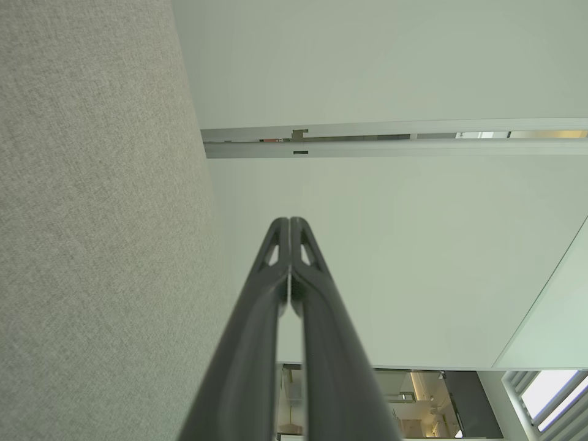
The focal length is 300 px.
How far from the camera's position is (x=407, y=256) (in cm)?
87.6

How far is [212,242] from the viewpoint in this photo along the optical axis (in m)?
0.41

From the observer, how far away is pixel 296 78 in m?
0.60

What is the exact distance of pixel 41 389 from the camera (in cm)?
15.1

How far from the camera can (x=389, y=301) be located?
989mm

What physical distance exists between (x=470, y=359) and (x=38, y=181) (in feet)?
4.57

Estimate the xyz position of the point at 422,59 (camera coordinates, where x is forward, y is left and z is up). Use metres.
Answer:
(0.582, -0.257, 0.320)

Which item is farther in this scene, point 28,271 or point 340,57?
point 340,57

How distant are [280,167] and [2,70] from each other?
617 mm

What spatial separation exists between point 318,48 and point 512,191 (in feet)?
1.92

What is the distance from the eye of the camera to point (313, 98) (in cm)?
63.0

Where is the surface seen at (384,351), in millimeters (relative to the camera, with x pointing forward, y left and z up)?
(1155, -346, -495)

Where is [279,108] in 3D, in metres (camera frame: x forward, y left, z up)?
(0.643, 0.030, 0.247)

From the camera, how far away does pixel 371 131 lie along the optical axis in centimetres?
67.7

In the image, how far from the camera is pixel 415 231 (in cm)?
82.4

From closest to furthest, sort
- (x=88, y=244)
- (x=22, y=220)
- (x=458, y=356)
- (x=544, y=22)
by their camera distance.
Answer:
(x=22, y=220), (x=88, y=244), (x=544, y=22), (x=458, y=356)

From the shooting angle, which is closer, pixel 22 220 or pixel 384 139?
pixel 22 220

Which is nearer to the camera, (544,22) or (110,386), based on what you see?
(110,386)

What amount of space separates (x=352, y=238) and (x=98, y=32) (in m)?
0.75

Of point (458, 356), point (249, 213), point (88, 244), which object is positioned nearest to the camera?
point (88, 244)

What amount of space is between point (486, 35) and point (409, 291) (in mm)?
702

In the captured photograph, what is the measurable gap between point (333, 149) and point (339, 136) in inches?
1.33

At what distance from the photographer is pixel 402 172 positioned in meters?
0.73
